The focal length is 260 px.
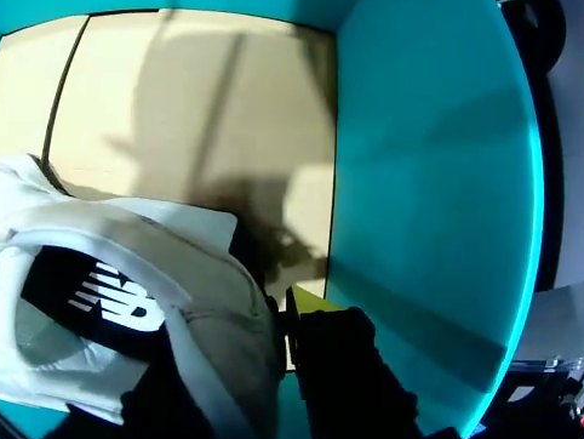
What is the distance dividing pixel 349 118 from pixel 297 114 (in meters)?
0.036

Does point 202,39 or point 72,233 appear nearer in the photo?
point 72,233

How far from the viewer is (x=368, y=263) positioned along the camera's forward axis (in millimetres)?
129

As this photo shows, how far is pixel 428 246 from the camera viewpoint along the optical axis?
89mm

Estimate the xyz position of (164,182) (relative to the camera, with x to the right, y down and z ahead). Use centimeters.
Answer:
(-7.9, -2.2, 14.3)

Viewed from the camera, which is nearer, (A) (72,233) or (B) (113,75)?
(A) (72,233)

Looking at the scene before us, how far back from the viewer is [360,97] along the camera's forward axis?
0.140 meters

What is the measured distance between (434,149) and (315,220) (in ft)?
0.322

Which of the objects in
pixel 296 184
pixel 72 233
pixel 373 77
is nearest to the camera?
pixel 72 233

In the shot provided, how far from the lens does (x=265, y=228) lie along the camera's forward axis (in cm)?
16.3

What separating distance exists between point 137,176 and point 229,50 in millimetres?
108

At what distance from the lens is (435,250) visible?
0.085 meters

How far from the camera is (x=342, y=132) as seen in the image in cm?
16.5

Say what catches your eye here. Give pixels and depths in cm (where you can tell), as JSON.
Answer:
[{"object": "cardboard liner", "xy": [179, 98], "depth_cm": 14.2}, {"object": "shoe", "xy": [184, 256]}]

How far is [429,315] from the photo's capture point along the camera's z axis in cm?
8.3

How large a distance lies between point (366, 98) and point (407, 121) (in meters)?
0.043

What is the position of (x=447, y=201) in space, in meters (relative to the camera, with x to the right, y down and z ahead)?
(0.056, -0.005, 0.080)

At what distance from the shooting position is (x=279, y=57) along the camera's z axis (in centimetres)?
15.9
